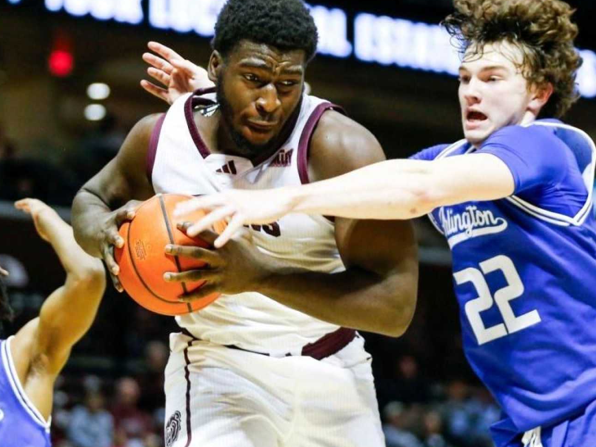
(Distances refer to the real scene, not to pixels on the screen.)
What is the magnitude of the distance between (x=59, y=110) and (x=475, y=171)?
1658 cm

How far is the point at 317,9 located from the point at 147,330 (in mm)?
4147

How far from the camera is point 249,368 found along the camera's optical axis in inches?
146

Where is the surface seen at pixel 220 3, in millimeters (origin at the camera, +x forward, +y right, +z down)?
(13114, -836, -2373)

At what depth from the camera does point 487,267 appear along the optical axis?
3500 mm

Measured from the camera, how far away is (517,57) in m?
3.69

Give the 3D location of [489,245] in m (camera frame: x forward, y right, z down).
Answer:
(3.48, 0.55, 0.06)

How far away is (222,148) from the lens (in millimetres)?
3689

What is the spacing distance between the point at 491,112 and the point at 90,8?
31.8ft

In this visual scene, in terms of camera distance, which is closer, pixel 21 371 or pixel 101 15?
pixel 21 371

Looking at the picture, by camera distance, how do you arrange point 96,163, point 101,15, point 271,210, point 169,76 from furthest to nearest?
point 96,163 > point 101,15 > point 169,76 > point 271,210

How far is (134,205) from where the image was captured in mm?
3418

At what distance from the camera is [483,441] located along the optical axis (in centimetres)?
1317

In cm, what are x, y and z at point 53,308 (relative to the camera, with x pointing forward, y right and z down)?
(504, -102, 35)

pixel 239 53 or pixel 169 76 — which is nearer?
pixel 239 53

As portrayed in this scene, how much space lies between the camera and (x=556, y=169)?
336 cm

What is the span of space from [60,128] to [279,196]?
16.3 m

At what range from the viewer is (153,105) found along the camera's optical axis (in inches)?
834

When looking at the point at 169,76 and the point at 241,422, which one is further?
the point at 169,76

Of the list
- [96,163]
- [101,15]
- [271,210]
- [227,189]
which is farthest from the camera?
[96,163]

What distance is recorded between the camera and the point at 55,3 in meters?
12.5

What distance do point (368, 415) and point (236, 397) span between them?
43 cm

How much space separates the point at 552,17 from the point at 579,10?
12776 mm
